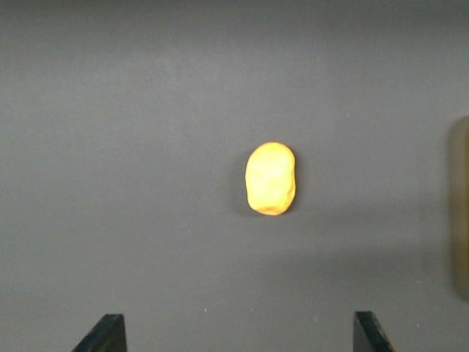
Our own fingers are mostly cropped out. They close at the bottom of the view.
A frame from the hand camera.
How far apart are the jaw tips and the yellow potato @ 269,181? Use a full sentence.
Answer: Distance from the claw tips to the yellow potato @ 269,181 is estimated at 33.3 centimetres.
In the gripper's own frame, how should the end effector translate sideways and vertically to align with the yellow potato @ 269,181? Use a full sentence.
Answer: Aligning the claw with the yellow potato @ 269,181 in the tool frame takes 1.5 centimetres to the right and 4.5 centimetres up.
